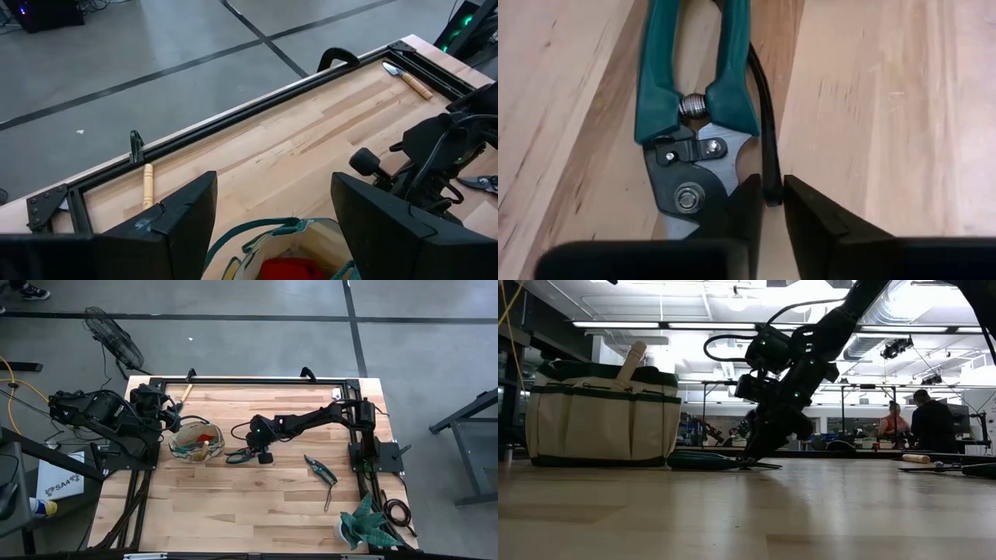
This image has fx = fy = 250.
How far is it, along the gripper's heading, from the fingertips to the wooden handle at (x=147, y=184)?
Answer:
Around 30.6 cm
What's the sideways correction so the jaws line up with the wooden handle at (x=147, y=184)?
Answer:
Left: 19.7 cm
